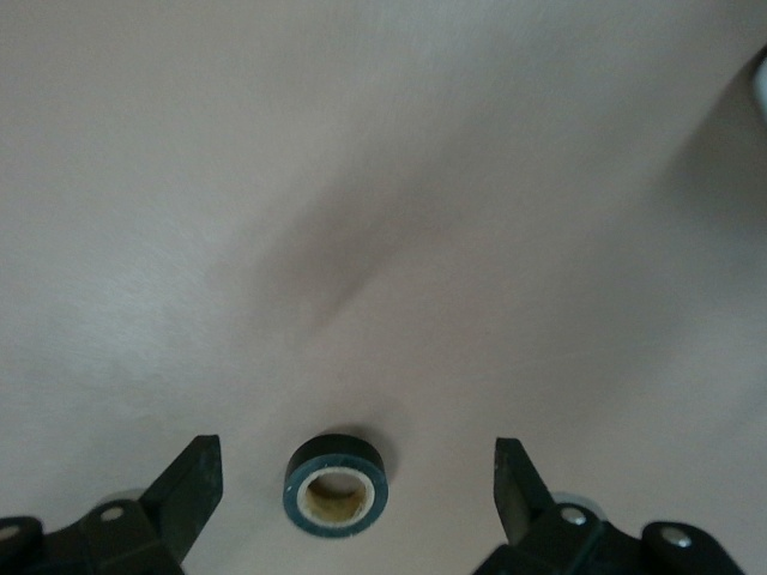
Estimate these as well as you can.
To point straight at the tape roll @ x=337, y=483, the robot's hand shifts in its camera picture down.
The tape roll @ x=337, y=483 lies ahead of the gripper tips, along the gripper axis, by 7.9 cm.
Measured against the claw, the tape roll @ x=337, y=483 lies left.
